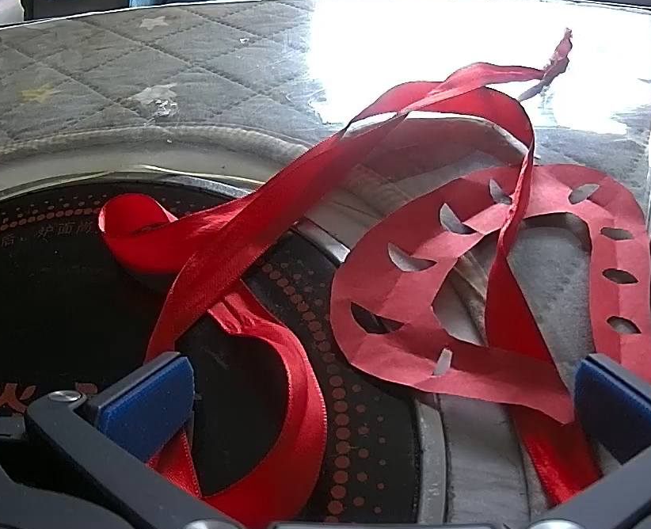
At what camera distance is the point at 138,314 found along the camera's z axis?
0.174 meters

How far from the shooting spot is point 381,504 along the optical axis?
0.411ft

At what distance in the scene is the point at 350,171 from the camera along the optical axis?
218 millimetres

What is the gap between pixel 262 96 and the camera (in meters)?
0.286

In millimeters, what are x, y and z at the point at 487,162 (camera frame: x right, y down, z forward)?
(79, -49, 230)

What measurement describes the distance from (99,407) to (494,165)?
203 millimetres

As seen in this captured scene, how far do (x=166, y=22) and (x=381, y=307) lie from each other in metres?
0.337

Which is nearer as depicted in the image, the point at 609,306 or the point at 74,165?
the point at 609,306

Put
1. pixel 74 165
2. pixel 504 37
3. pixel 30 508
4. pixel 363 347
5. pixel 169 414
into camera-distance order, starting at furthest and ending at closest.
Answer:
1. pixel 504 37
2. pixel 74 165
3. pixel 363 347
4. pixel 169 414
5. pixel 30 508

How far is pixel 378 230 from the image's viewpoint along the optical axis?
0.627ft

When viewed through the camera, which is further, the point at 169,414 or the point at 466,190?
the point at 466,190

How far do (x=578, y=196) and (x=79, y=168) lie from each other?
0.249m

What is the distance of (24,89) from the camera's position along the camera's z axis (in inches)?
11.93

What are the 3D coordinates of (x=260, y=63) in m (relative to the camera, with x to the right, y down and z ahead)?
(-0.046, -0.134, 0.316)

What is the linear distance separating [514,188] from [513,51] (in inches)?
6.87

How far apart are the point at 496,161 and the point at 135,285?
0.572 feet

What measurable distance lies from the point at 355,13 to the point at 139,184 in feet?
0.834

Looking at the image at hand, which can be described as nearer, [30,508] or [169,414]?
[30,508]

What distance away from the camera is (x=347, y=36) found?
34.3 cm

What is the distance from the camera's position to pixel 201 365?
0.517ft

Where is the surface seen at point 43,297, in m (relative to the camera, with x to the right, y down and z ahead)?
(-0.111, 0.016, 0.175)

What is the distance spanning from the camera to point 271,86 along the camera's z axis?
0.964 feet

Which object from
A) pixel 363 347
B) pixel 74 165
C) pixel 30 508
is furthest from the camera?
pixel 74 165
